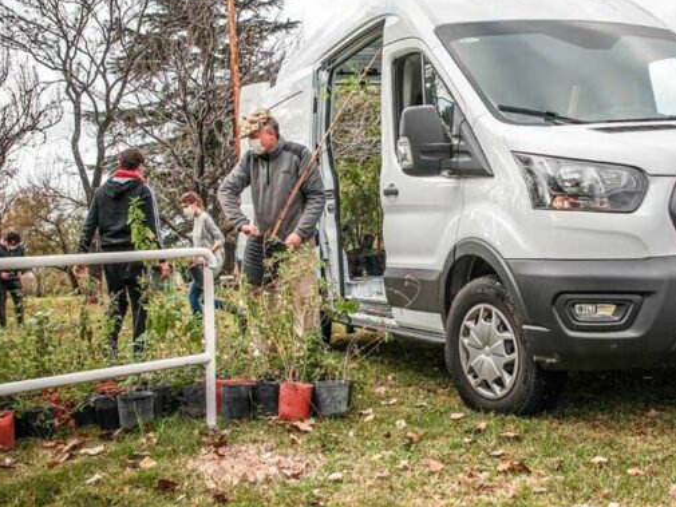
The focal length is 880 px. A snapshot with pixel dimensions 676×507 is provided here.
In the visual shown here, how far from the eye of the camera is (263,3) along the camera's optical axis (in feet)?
92.0

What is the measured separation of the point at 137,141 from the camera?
2620 centimetres

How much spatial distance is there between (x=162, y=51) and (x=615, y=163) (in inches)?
861

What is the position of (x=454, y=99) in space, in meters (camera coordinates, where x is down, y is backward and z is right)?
(-0.98, -5.55, 0.74)

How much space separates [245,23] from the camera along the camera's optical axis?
26.9m

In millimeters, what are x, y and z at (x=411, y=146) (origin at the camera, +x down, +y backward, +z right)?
(-669, -5454, 460)

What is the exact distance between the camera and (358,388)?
21.2 ft

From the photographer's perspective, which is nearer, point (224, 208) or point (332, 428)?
point (332, 428)

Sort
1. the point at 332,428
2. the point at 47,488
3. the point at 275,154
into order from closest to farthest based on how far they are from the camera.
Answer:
1. the point at 47,488
2. the point at 332,428
3. the point at 275,154

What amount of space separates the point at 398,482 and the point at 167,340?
225 cm

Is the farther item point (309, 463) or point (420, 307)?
point (420, 307)

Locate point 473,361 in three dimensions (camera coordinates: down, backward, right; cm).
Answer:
(66, -536, 83)

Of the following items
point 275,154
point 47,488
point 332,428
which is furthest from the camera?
point 275,154

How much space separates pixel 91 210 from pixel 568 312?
16.8 feet

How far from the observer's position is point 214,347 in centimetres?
557

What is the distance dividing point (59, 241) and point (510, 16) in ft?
95.1

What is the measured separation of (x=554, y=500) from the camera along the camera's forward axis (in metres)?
3.85

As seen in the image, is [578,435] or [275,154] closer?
[578,435]

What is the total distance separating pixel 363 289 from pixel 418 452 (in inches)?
117

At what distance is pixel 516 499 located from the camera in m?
3.90

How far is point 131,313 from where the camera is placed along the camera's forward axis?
8027mm

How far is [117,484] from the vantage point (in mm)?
4478

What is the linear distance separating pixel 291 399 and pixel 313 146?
312 centimetres
